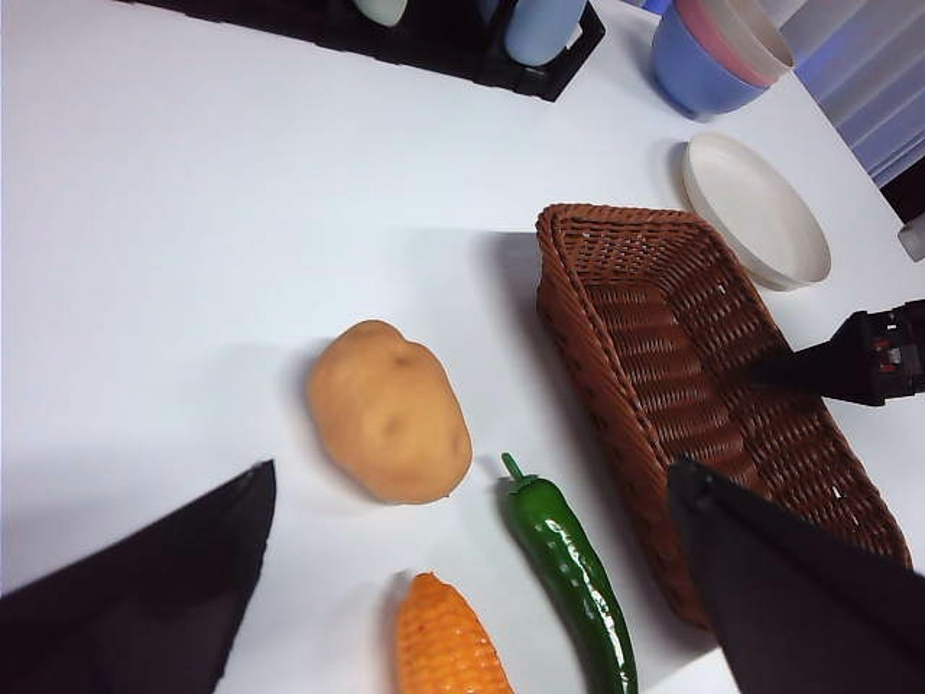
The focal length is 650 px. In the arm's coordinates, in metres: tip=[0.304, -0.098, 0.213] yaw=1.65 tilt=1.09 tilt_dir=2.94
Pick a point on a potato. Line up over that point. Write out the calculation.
Potato: at (388, 412)
Spot straight below the gripper: (249, 675)
Error right in the picture ≈ 0.025 m
Error up in the picture ≈ 0.095 m
Picture right, in the arm's axes = (cos(yaw), sin(yaw)) = (cos(1.65), sin(1.65)) = (-0.079, 0.997)
Picture up, in the arm's axes = (-sin(yaw), cos(yaw)) = (-0.997, -0.079)
Move = error right × picture right + error up × picture up = 0.025 × (-0.079, 0.997) + 0.095 × (-0.997, -0.079) = (-0.097, 0.017) m
New position = tip + move = (0.304, -0.098) + (-0.097, 0.017) = (0.207, -0.081) m
Distance to move = √((-0.097)² + 0.017²) = 0.098 m
Lined up before the move (within 0.02 m)? 0.098 ≥ 0.02, so no
